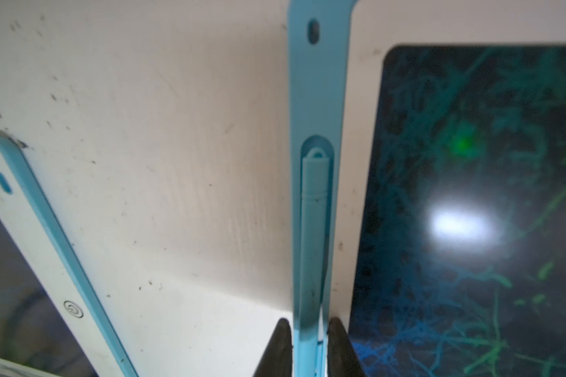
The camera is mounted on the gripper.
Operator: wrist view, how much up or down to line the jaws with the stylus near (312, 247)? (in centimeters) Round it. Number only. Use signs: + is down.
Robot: -4
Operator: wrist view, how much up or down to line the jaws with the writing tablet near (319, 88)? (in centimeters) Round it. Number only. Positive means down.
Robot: -9
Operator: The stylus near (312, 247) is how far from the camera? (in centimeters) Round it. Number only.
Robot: 8
